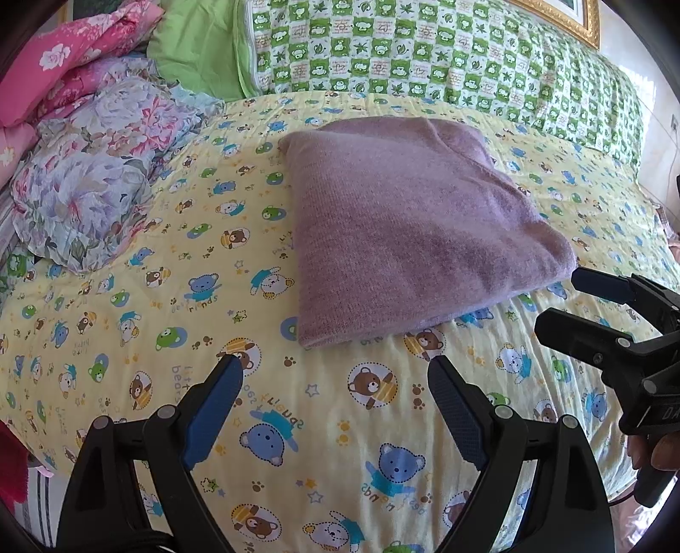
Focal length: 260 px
Input: camera distance: the surface at x=298, y=232 less than the surface at x=270, y=280? (Y/N)
Output: Y
Input: Say the depth of the surface at x=203, y=440. Answer in cm. A rough figure will do. Digits only.
Output: 7
Input: Find the distance between the surface at x=361, y=510 and the camera. Answer in cm. A rough figure will do. Digits only.
Output: 11
Input: Say how far the surface at x=203, y=440 is from the surface at x=298, y=232. Answer in cm. A rough figure will do. Digits only.
Output: 14
Input: Which is farther out, the surface at x=369, y=394 or the surface at x=352, y=76?
Output: surface at x=352, y=76
